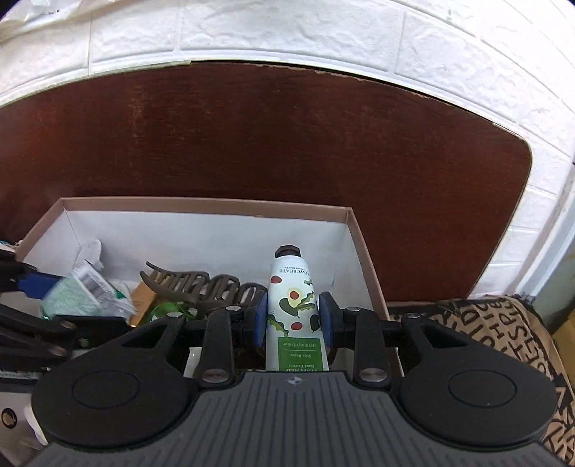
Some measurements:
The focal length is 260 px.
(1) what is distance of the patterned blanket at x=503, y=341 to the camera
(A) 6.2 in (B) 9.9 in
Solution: (B)
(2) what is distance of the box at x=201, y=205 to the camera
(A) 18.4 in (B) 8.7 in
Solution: (B)
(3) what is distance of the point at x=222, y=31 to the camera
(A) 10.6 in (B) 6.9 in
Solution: (B)
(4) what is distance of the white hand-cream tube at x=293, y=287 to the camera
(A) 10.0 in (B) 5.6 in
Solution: (B)
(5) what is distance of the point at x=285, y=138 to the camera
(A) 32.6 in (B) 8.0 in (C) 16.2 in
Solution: (B)
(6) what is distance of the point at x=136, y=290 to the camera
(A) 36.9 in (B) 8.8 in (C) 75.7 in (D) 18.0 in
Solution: (B)
